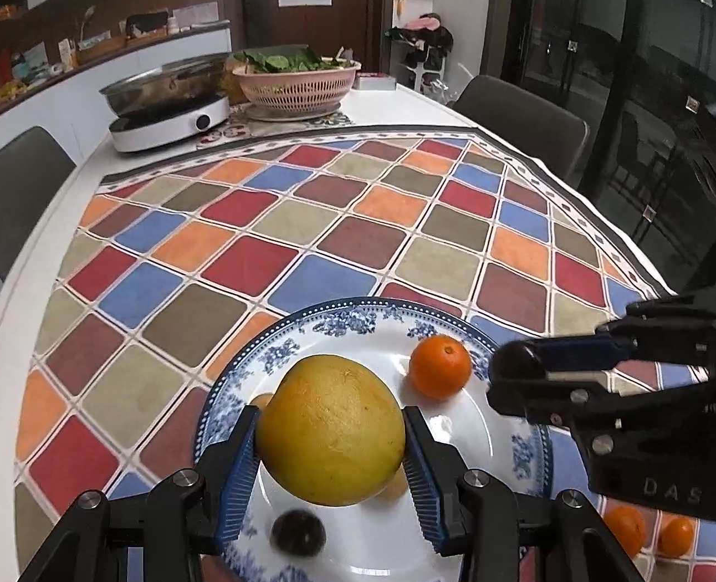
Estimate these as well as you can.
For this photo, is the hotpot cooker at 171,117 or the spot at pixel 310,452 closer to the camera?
spot at pixel 310,452

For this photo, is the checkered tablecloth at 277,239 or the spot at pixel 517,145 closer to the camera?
checkered tablecloth at 277,239

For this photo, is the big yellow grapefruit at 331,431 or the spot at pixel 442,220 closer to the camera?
big yellow grapefruit at 331,431

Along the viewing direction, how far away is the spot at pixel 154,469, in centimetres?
16.3

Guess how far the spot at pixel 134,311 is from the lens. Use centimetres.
25.1

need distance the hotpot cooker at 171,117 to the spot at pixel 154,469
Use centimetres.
55.2

